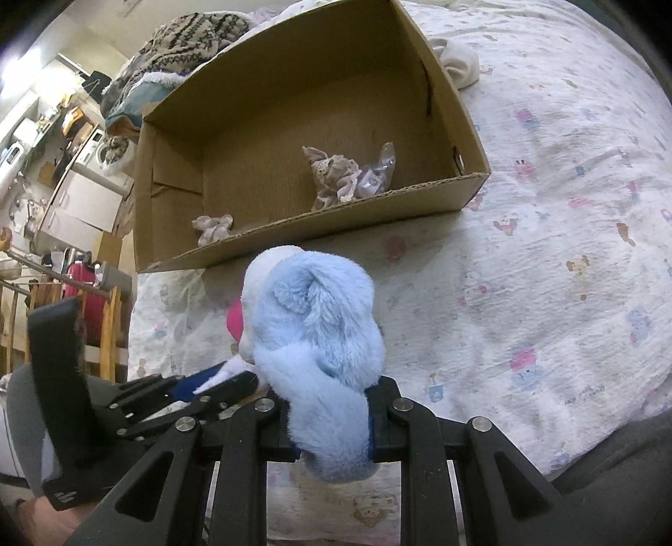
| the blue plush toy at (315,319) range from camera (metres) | 0.087 |
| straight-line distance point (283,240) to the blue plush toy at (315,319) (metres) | 0.123 |
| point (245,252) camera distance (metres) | 0.214 |
